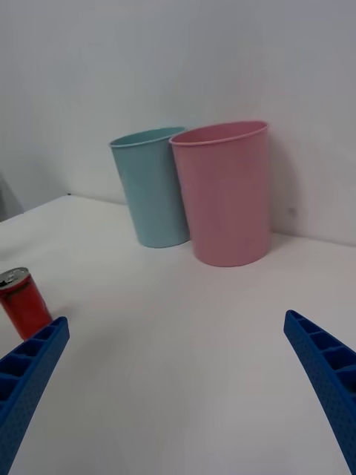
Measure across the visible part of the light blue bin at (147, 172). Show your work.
Physical span ≈ 26.7 cm
Edges: (146, 130), (162, 246)
Apparent span = √((162 - 146)² + (246 - 130)²) = 117 px
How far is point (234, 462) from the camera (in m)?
0.25
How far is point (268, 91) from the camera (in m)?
0.49
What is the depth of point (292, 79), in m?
0.46
